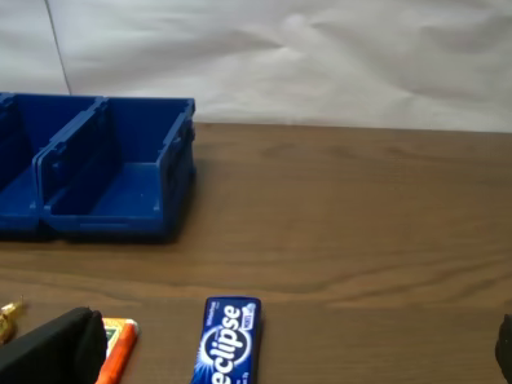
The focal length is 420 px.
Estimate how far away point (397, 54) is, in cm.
56.3
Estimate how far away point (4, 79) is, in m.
0.56
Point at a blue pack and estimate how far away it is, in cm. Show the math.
Pixel: (223, 383)
Opposite edges: (198, 352), (256, 357)
Span in the image = √((256 - 198)² + (357 - 352)²) = 58 px
Actual span ≈ 3.5 cm
Depth = focal length · actual span / span in the image = 420 · 3.5 / 58 = 25.3 cm
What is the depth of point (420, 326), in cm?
31.2
